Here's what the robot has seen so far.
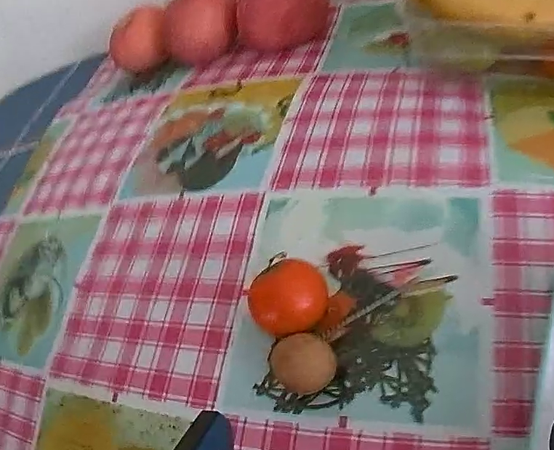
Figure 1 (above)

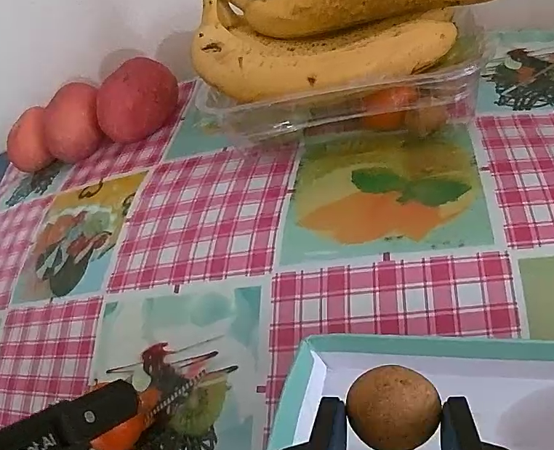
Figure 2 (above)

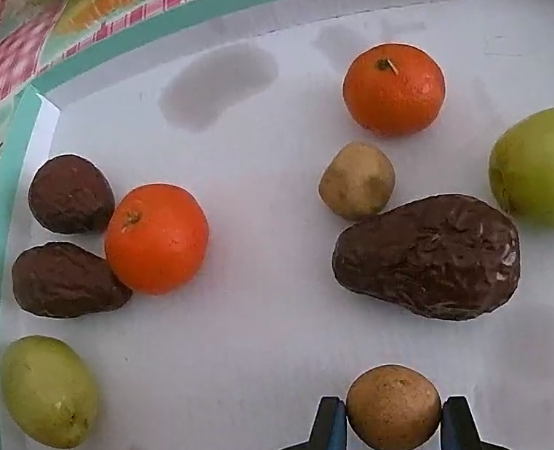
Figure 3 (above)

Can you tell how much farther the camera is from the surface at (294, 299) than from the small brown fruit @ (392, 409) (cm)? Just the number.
4.6
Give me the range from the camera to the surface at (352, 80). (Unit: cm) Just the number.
15.3
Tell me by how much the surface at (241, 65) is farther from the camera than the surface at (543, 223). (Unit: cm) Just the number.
9.1
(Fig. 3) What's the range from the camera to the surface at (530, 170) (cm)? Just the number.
11.2
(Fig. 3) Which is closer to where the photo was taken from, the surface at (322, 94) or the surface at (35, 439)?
surface at (35, 439)
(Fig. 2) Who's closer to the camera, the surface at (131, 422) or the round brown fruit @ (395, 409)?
round brown fruit @ (395, 409)
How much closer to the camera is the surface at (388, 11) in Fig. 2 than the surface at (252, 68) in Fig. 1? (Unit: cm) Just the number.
10.3
